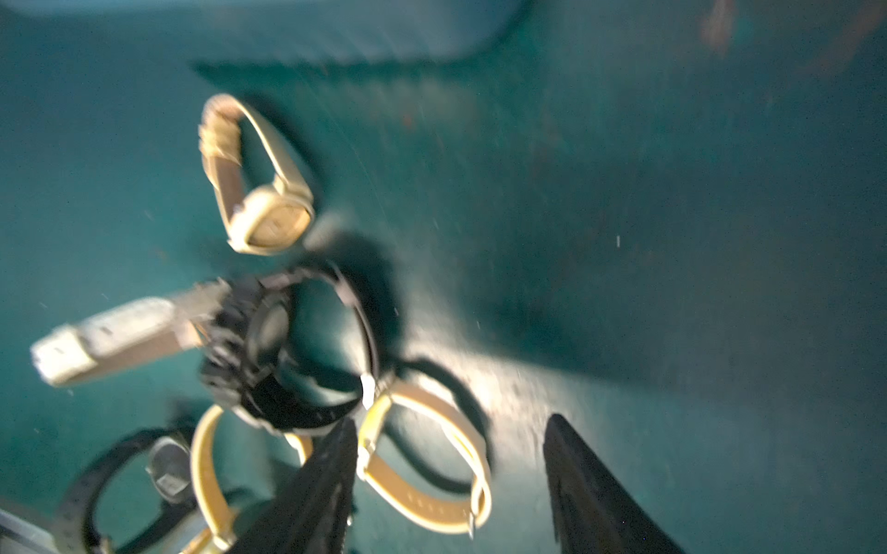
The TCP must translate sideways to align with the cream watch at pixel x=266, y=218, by 83 mm left.
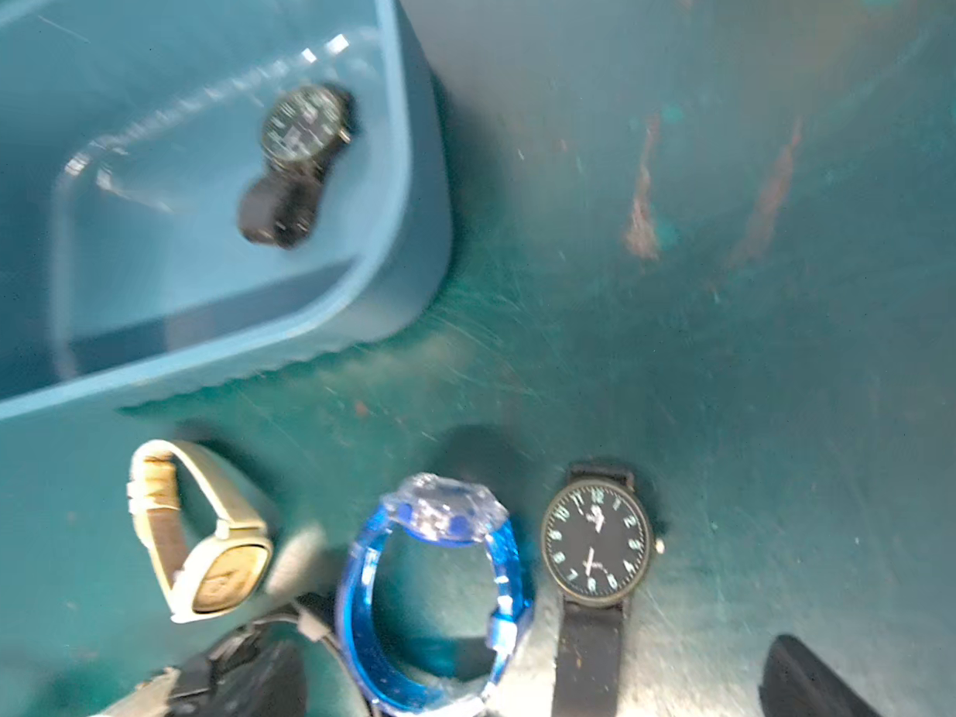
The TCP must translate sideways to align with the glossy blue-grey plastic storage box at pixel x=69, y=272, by 240 mm left.
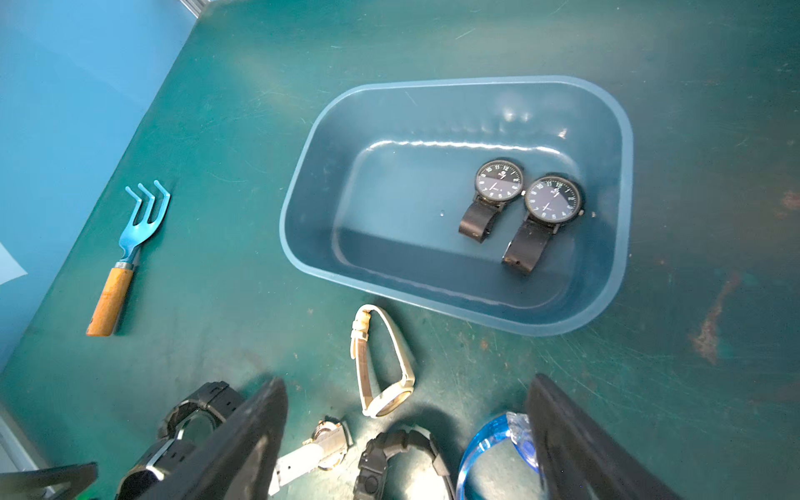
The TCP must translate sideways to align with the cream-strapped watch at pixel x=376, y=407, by 17 mm left.
